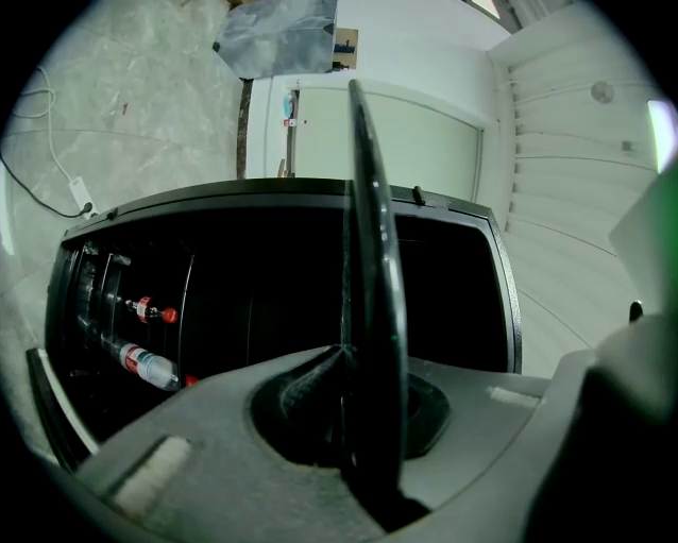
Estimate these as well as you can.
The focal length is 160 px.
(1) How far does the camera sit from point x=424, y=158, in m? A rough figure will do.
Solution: 1.31 m.
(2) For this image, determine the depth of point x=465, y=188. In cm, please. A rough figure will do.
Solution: 143 cm.
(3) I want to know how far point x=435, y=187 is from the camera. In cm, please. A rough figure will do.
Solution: 143 cm.
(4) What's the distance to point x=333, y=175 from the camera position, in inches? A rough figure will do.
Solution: 55 in.
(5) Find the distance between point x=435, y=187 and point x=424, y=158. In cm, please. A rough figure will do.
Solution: 32 cm.
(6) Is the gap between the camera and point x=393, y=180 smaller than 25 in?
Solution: No.
